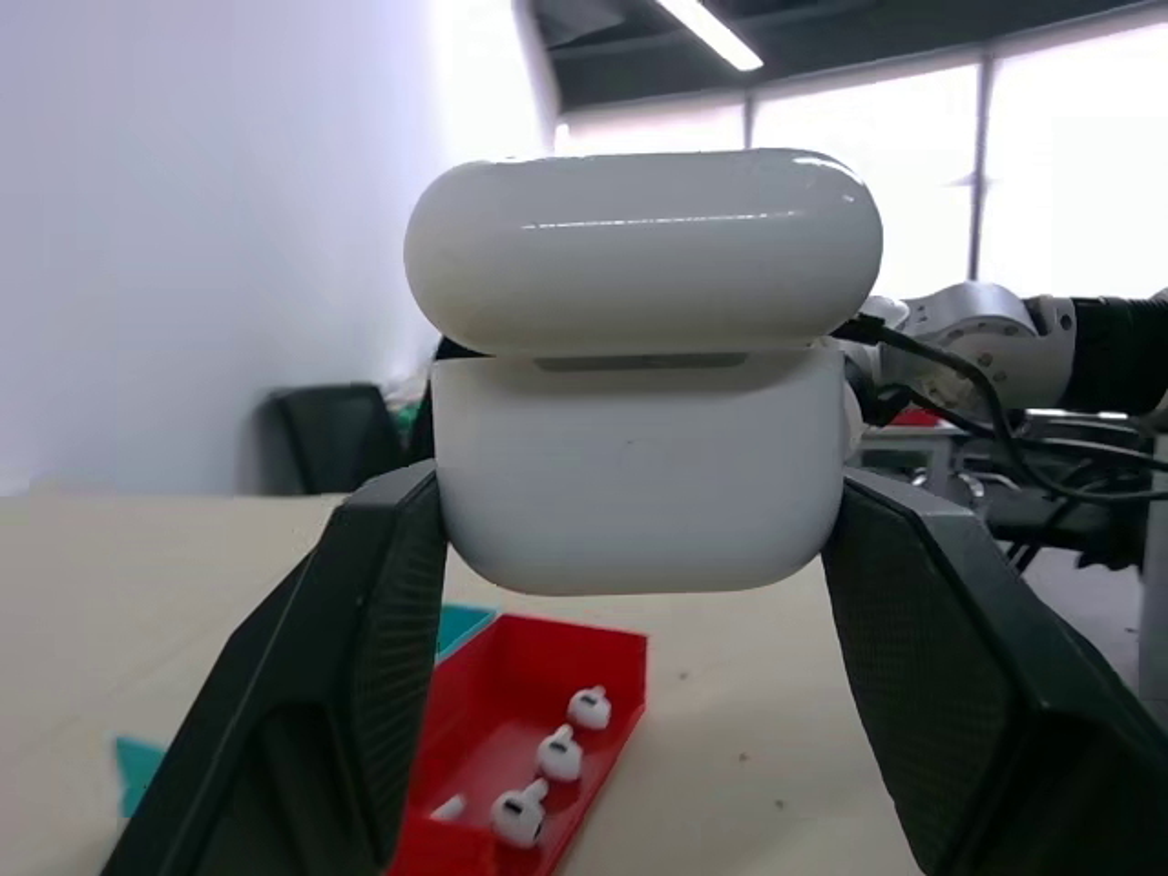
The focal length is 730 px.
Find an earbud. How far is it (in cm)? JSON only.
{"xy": [517, 813], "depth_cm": 27.1}
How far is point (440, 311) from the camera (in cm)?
7.7
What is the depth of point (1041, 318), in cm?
32.5
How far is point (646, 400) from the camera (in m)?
0.085
